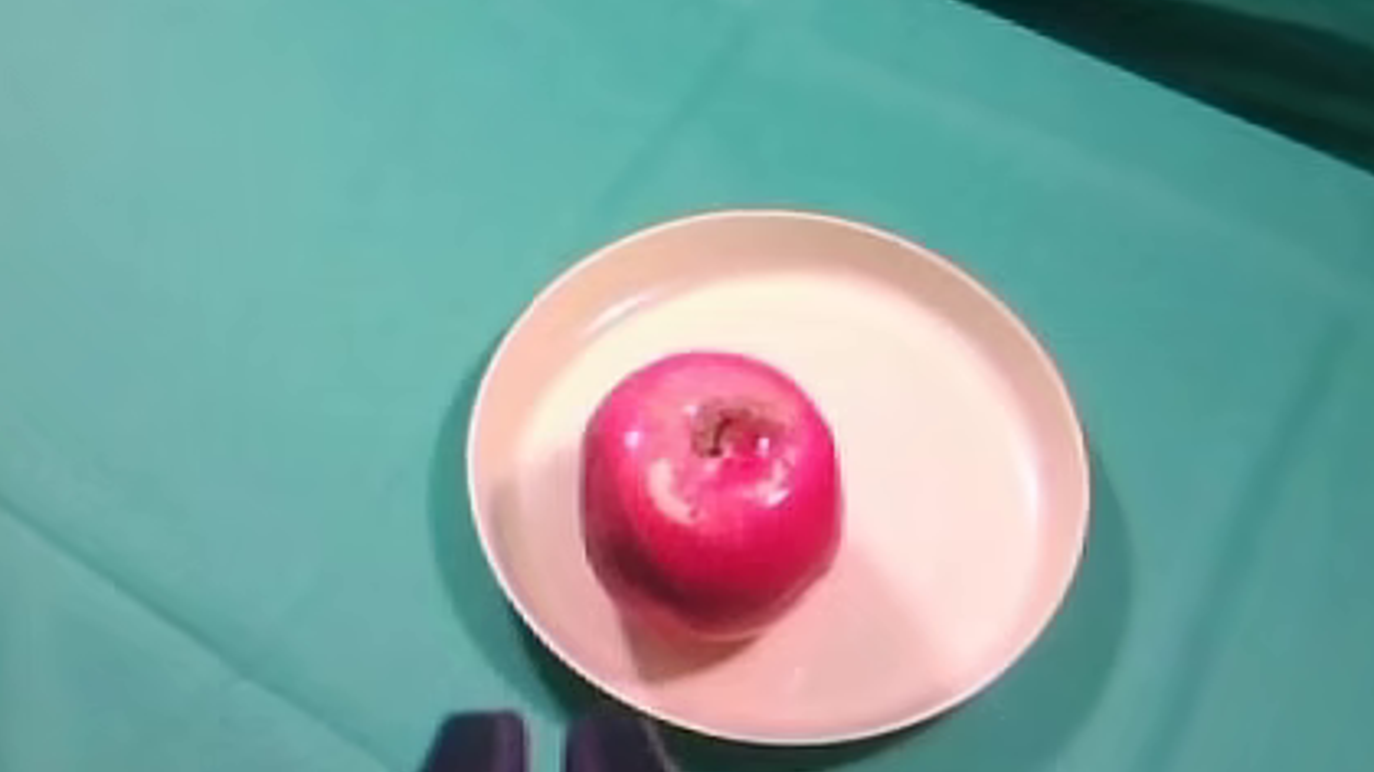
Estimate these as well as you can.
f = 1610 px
Prompt: Exceeds 5 cm in width: the apple at (711, 502)?
A: No B: Yes
Response: B

Prompt: For my lab report, what is the width of the plate?
A: 18.6 cm B: 12.6 cm
Response: A

Prompt: Checking: how far is the apple at (711, 502) from the plate at (943, 403)?
A: 12.7 cm B: 2.9 cm C: 4.7 cm D: 7.8 cm
Response: A

Prompt: Of the apple at (711, 502) and the plate, which one is farther from the camera?
A: the apple B: the plate
Response: B

